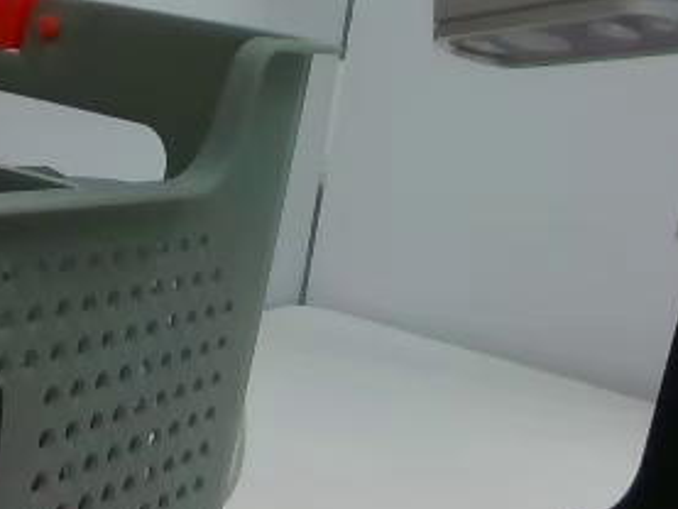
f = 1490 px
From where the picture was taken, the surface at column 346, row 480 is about 66.0 cm away.
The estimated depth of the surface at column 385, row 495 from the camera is 65.2 cm.
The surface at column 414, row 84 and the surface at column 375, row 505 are 38.3 cm apart.
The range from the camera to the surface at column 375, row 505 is 63.6 cm.
